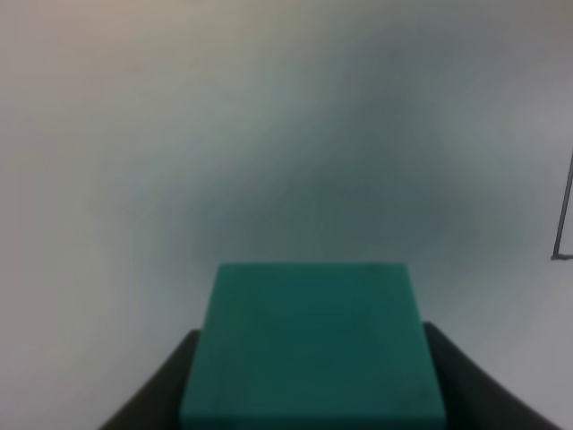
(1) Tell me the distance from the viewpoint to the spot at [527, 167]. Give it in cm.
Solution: 24
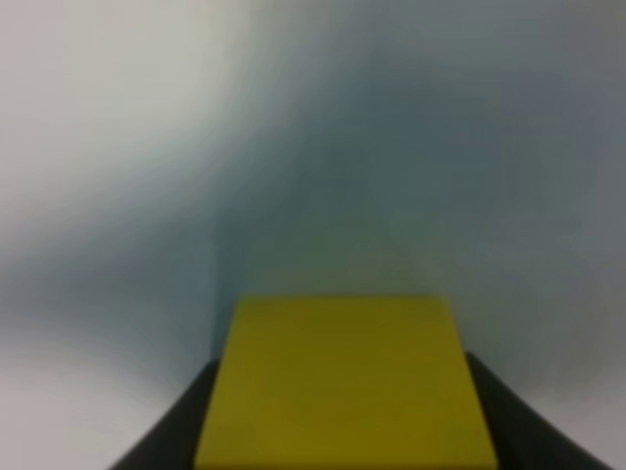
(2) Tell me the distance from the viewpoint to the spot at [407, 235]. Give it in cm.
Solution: 11
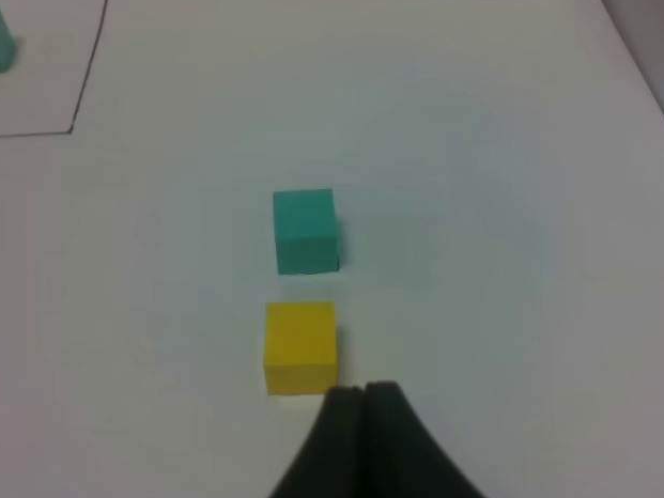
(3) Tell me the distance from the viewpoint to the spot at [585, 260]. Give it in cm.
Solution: 45
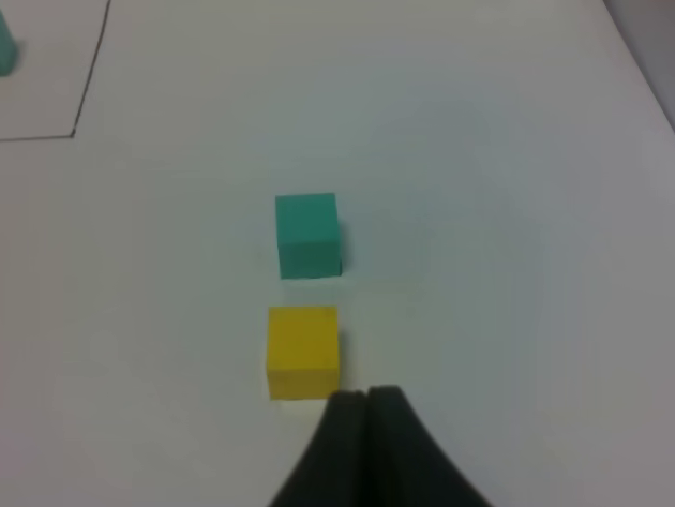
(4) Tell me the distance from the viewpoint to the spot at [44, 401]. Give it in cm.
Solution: 38
